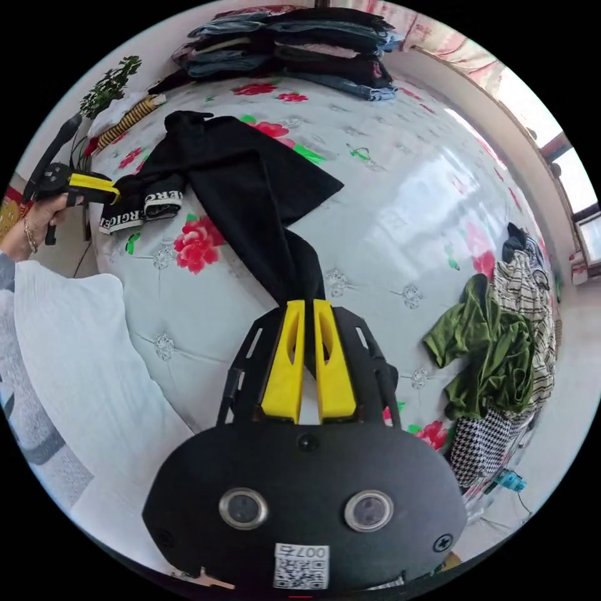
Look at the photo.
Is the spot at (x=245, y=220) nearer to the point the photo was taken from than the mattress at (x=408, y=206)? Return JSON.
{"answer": true}

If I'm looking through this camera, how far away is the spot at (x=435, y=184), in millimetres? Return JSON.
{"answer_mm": 275}

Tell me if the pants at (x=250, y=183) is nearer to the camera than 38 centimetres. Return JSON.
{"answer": true}

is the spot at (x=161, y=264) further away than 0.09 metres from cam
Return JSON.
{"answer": true}

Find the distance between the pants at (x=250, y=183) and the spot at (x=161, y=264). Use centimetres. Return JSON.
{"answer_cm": 18.5}

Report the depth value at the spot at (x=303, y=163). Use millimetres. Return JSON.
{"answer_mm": 238}

